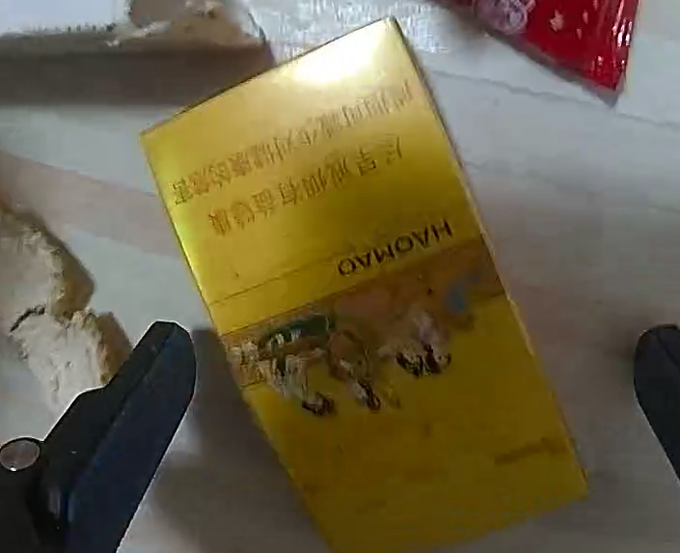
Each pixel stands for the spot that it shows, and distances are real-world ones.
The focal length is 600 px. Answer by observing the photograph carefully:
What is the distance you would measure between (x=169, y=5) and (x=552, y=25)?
0.065 m

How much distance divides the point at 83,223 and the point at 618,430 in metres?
0.126

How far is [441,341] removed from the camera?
0.339ft

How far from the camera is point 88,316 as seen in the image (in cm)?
12.7

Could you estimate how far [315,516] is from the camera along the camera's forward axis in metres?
0.116

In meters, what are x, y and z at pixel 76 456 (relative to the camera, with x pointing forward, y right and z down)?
(0.077, -0.038, 0.027)

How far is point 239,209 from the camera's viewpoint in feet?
0.342

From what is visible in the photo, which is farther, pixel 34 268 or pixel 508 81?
pixel 34 268

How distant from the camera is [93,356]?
12.7 cm

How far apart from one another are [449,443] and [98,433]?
2.42 inches

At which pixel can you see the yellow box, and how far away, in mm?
[361, 285], 103 mm

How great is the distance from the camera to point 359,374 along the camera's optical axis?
10.7 cm

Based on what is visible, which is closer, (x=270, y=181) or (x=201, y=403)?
(x=270, y=181)

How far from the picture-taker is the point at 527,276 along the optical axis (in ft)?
0.364

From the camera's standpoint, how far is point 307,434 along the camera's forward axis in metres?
0.111

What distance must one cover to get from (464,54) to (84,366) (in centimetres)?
10.6

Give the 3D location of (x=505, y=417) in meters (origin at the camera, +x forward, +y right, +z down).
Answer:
(0.105, 0.030, 0.027)
